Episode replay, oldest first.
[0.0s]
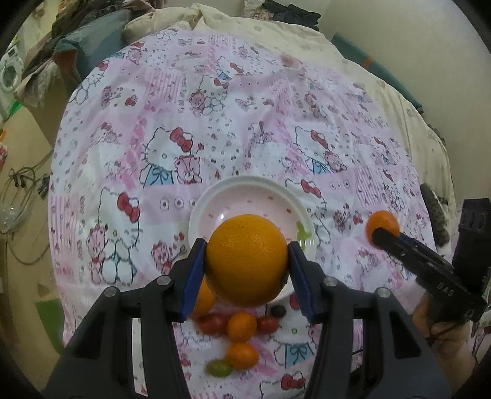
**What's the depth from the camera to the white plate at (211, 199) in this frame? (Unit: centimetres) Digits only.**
28.2

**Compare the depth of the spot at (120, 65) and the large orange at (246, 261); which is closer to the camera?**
large orange at (246, 261)

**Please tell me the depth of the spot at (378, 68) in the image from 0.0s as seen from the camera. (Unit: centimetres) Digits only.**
79.1

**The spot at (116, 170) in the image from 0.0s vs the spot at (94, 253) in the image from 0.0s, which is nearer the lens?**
spot at (94, 253) in the image from 0.0s

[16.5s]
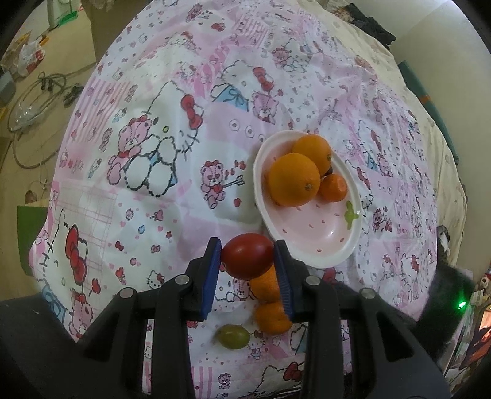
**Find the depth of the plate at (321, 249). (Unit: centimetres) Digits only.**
23.4

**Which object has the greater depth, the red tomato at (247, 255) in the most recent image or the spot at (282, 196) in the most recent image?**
spot at (282, 196) in the most recent image

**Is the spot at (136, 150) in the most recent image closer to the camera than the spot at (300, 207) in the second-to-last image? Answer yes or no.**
Yes

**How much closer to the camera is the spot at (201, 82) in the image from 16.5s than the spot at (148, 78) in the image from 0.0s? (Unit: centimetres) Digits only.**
11.8

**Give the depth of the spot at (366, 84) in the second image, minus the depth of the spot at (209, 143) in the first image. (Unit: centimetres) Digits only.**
9.1

